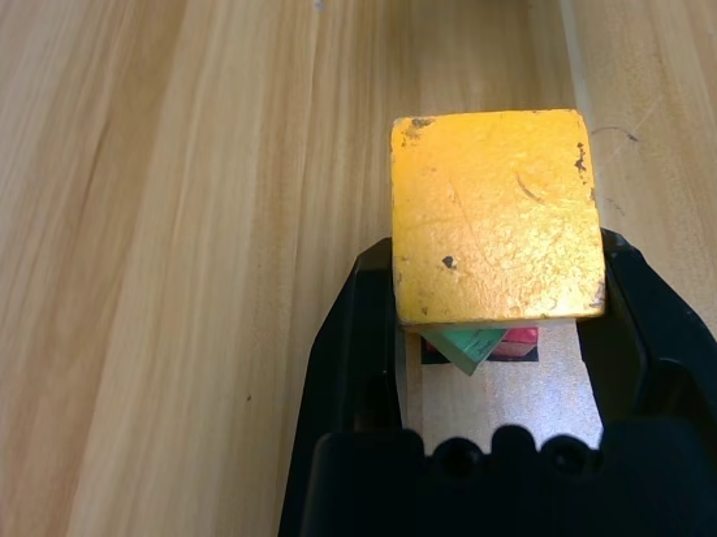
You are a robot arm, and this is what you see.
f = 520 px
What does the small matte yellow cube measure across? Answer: 42 mm
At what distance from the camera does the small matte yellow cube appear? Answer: 103 mm
